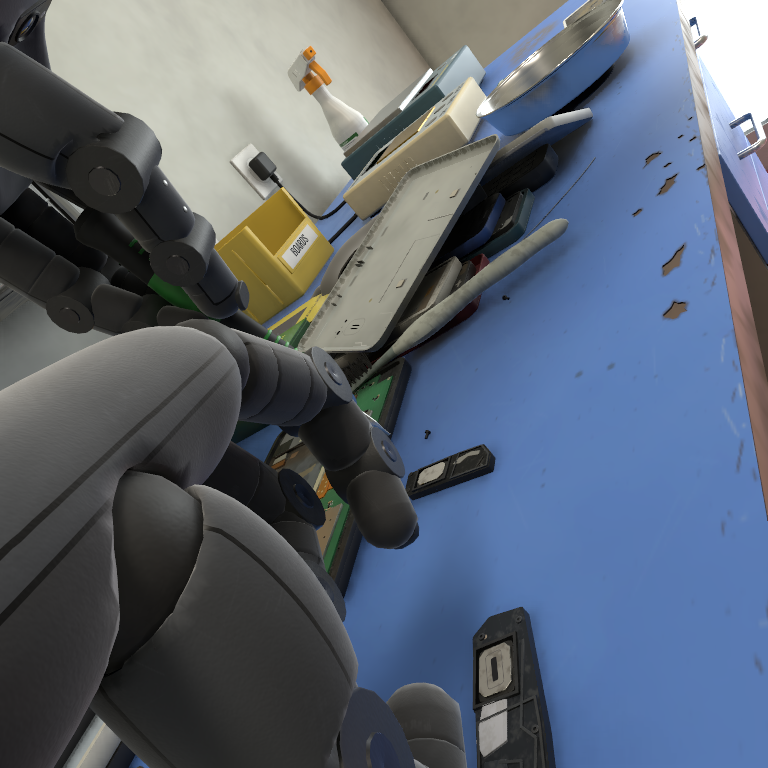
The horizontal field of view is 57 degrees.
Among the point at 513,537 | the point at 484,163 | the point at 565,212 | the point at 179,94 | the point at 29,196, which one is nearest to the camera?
the point at 513,537

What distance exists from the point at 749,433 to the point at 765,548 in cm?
4.1

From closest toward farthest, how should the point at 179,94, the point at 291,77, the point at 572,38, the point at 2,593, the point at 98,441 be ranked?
the point at 2,593 → the point at 98,441 → the point at 572,38 → the point at 179,94 → the point at 291,77

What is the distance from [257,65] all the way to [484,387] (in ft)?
4.058

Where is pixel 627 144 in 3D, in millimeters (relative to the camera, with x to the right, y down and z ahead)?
(152, -150, 440)

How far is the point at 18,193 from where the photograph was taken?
24.8 centimetres

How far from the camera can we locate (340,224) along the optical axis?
102.8cm

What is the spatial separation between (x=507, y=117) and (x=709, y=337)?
420 millimetres

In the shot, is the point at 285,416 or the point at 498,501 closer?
the point at 285,416

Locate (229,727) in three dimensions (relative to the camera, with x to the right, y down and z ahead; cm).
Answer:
(-1.8, 4.0, 8.3)

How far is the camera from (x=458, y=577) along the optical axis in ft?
0.779

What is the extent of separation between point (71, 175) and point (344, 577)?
0.174 metres

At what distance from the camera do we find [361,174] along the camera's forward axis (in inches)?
35.26

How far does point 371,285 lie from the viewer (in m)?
0.491

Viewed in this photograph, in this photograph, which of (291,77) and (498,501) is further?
(291,77)

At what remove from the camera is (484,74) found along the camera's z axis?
111.2 centimetres

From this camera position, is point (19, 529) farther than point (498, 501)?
No

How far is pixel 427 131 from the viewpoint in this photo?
786 mm

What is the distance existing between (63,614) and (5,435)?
0.072 feet

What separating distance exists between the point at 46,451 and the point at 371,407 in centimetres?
31.3

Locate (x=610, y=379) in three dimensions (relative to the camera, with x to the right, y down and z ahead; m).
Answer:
(0.085, -0.002, 0.263)

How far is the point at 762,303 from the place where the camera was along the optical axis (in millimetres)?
880

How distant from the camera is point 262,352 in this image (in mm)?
147
